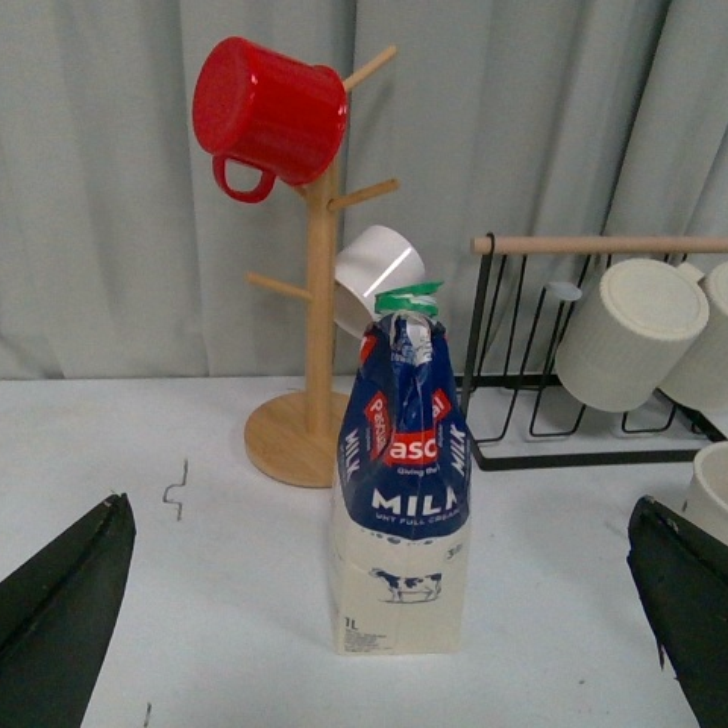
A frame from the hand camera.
**Is the list [the wooden mug tree, the cup] already sorted by image x from smallest to largest, with x growing rightward?**
yes

**If x were measured rightward from the left edge, which of the cup and the image centre would have the higher x, the object or the centre?**
the object

**If the camera's near clipping plane were pushed steadily outward, which of the red mug or the wooden mug tree would get clipped first?**
the red mug

